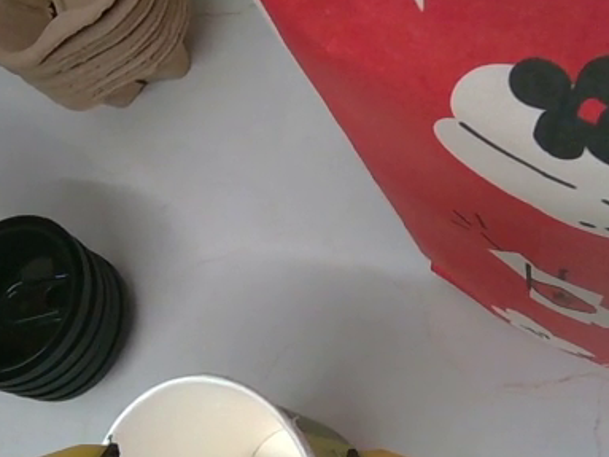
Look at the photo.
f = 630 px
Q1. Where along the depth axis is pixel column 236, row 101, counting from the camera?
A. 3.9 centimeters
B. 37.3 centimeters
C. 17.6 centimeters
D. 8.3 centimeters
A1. B. 37.3 centimeters

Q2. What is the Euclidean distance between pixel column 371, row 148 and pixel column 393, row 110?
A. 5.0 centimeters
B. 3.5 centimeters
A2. B. 3.5 centimeters

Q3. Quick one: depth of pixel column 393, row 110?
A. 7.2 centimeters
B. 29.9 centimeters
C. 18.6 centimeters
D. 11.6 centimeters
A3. D. 11.6 centimeters

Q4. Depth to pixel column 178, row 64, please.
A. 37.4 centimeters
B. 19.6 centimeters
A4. A. 37.4 centimeters

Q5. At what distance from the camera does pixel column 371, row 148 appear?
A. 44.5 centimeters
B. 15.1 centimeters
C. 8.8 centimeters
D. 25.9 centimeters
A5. B. 15.1 centimeters

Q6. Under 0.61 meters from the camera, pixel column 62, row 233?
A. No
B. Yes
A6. B. Yes

